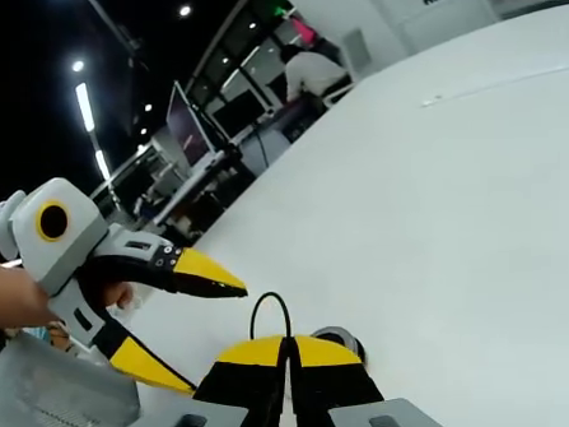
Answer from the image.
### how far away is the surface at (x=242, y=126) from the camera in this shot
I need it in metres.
about 2.580 metres

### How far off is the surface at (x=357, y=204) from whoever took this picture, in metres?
about 0.284 metres

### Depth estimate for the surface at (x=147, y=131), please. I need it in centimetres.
about 417.8 centimetres

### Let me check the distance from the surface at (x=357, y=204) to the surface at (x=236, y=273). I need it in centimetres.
about 17.6 centimetres

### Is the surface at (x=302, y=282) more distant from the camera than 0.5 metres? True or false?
false

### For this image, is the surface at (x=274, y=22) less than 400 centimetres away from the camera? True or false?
true

